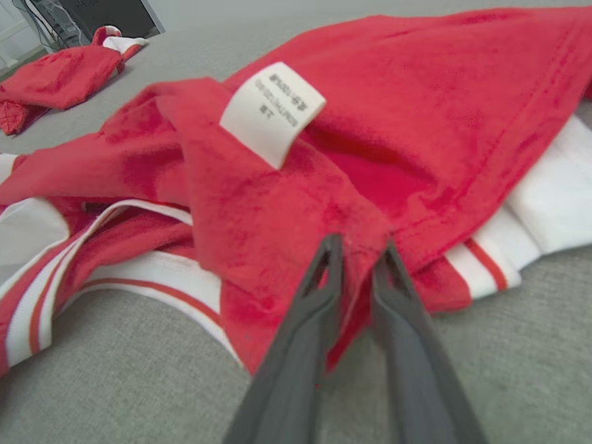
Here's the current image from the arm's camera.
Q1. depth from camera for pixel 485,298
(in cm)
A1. Estimated at 10.1 centimetres.

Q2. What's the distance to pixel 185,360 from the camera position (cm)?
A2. I'd estimate 13.7 centimetres.

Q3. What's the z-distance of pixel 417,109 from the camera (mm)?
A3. It's about 127 millimetres away.

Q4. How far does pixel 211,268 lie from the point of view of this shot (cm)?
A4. It's about 12.8 centimetres away.

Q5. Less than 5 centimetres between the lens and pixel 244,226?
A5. Nope.

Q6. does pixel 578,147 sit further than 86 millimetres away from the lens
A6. Yep.

